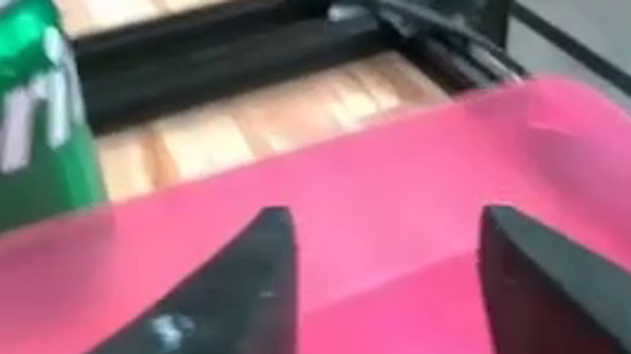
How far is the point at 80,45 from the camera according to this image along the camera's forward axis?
0.400 m

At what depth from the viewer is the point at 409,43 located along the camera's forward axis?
1.335 feet

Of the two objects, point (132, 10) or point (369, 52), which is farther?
point (132, 10)

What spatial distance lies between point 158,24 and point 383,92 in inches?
5.03

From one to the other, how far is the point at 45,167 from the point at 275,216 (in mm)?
164

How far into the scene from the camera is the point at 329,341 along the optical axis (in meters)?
0.271

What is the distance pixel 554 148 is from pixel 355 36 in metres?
0.151

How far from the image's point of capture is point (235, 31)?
41.6 cm

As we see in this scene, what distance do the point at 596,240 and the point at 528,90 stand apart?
0.063 metres

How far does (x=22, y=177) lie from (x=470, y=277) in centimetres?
16.2

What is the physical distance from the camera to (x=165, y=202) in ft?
0.778

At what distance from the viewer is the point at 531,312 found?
0.291 feet

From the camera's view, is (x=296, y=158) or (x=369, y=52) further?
(x=369, y=52)

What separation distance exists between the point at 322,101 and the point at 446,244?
4.63 inches

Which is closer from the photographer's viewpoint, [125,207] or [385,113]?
[125,207]

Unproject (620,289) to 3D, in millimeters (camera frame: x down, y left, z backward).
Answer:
(12, -32, -79)

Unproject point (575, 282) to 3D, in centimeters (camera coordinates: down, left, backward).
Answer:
(1.1, -2.7, -8.0)

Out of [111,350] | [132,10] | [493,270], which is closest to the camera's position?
[111,350]

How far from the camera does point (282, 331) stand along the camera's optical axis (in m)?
0.087

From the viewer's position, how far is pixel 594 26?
82.56 inches

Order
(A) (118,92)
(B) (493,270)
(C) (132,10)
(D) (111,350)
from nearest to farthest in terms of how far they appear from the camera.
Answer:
(D) (111,350), (B) (493,270), (A) (118,92), (C) (132,10)

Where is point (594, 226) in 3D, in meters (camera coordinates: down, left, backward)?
(0.018, -0.104, -0.284)

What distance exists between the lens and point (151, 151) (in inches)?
14.21
